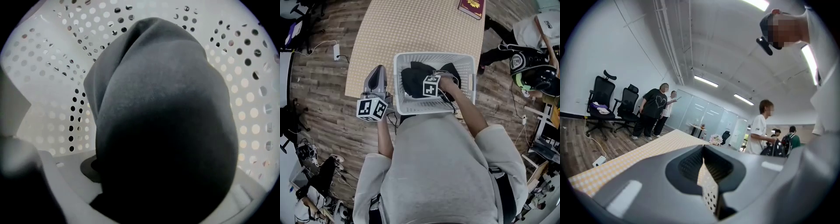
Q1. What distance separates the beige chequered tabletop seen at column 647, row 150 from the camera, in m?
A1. Approximately 0.28 m

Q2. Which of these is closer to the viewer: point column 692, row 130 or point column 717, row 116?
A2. Point column 692, row 130

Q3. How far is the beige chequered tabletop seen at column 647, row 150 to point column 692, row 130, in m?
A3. Approximately 2.78 m

